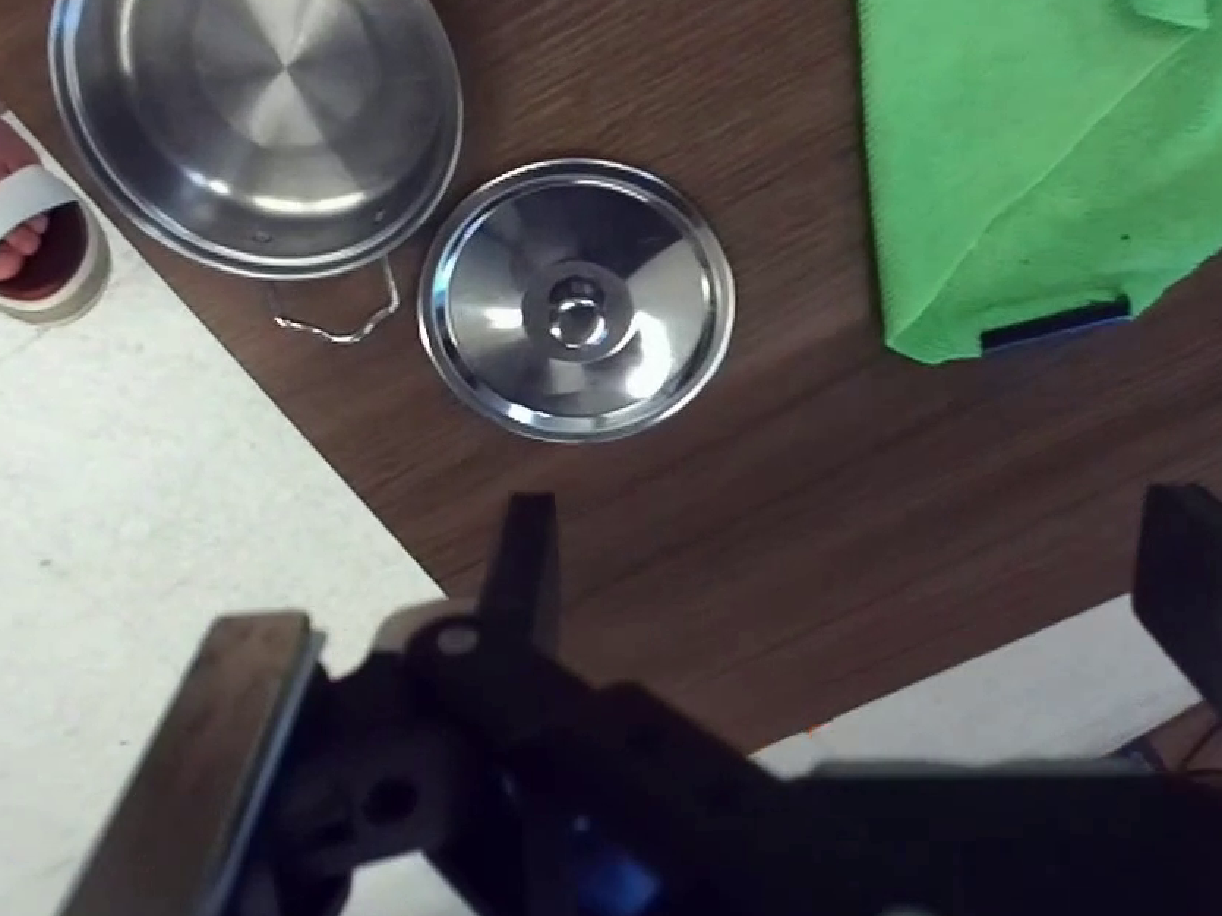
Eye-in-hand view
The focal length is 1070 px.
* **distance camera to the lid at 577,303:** 32.4 cm
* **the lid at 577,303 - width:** 9.4 cm
